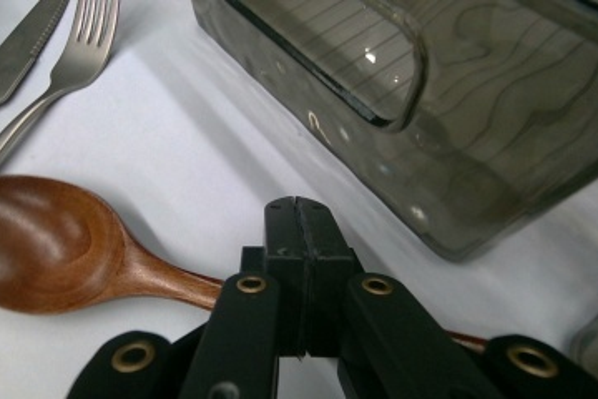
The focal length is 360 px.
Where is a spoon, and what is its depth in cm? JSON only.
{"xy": [29, 240], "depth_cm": 10.7}
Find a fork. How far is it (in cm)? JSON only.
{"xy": [77, 68], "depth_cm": 15.7}
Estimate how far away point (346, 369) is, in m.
0.07
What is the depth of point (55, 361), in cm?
10.6
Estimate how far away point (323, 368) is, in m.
0.10
